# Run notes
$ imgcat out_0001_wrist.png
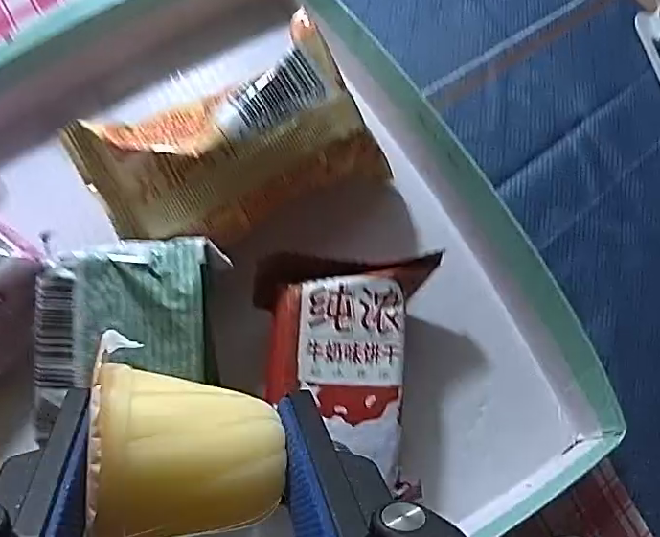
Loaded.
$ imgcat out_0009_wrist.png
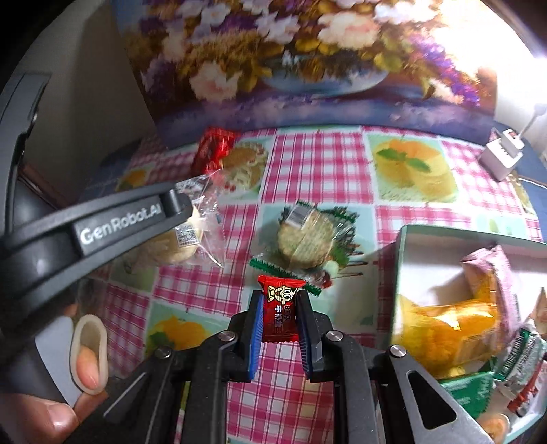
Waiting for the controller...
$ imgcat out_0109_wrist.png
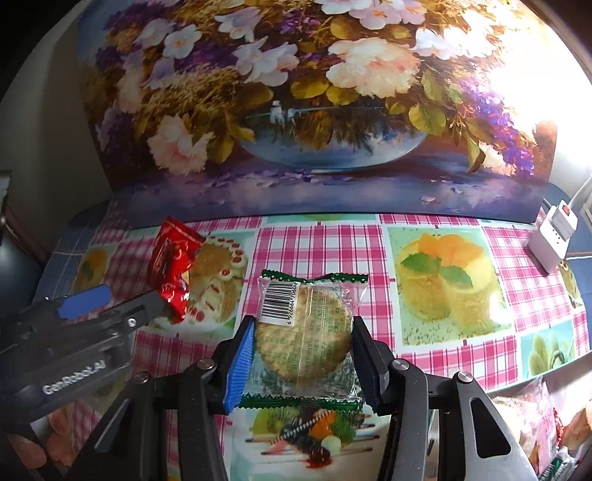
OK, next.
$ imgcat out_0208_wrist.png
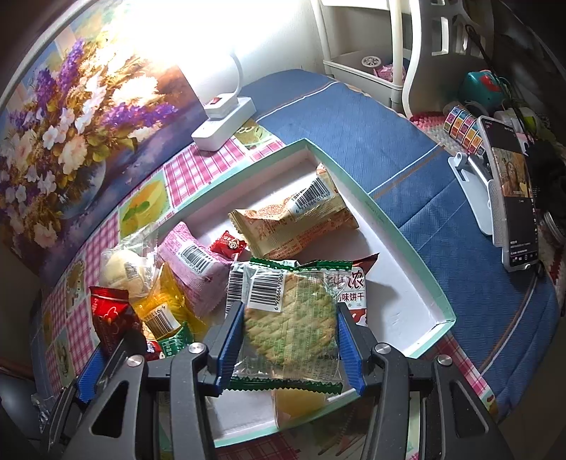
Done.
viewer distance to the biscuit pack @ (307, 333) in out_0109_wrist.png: 10.3 centimeters
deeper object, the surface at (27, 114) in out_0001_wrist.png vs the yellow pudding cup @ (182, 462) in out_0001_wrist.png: the surface at (27, 114) in out_0001_wrist.png
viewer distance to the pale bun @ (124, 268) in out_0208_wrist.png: 17.3 centimeters
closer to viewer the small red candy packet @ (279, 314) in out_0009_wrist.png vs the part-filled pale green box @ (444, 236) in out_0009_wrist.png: the small red candy packet
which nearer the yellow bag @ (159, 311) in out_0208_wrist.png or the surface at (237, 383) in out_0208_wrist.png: the surface at (237, 383) in out_0208_wrist.png
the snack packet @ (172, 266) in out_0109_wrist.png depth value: 16.8 centimeters
